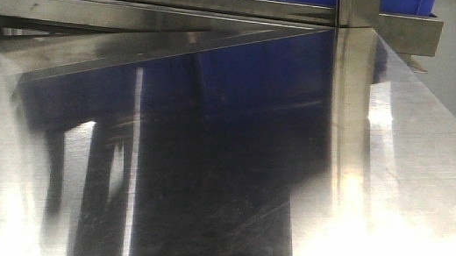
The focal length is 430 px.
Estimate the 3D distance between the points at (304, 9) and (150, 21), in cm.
26.2
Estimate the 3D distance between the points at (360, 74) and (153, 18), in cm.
35.9
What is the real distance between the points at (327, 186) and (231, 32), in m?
0.459
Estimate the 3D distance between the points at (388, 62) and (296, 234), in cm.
63.8
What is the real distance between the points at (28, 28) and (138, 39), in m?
0.219
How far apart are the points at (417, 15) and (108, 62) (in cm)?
56.4
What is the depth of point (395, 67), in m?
0.856
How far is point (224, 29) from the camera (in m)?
0.722
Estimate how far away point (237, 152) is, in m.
0.362
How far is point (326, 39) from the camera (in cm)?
80.6
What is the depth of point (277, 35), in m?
0.769
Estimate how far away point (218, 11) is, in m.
0.747
